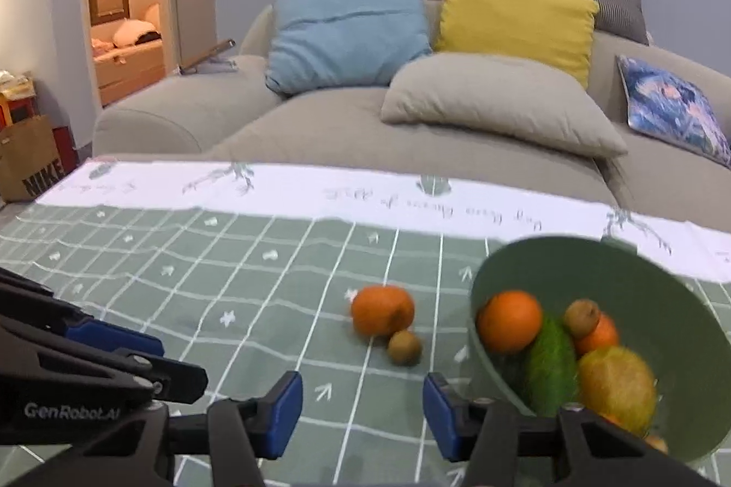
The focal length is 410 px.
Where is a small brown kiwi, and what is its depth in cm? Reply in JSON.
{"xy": [405, 346], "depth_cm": 27.8}
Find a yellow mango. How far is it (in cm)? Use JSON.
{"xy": [616, 386], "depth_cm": 19.9}
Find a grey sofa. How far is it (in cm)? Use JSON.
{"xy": [425, 146], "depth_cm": 61.7}
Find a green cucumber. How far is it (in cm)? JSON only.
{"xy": [550, 364], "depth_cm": 20.8}
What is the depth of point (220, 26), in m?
1.29
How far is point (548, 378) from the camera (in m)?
0.20
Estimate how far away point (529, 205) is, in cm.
48.9
